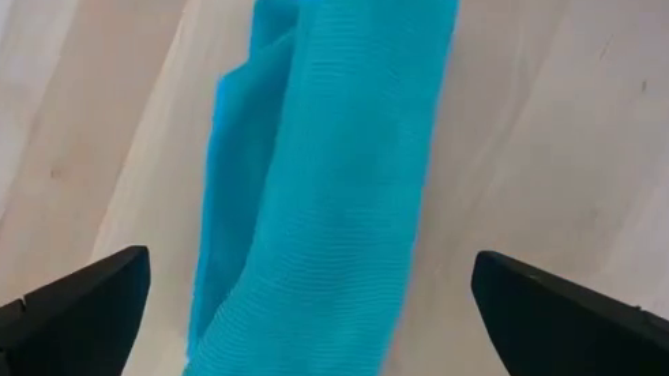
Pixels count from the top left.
end effector approach distance the teal towel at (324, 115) ... 0.036 meters
gripper-frame up/down to the teal towel ... Up 0.033 meters
the teal towel left/right from fingers ... Right 0.006 meters
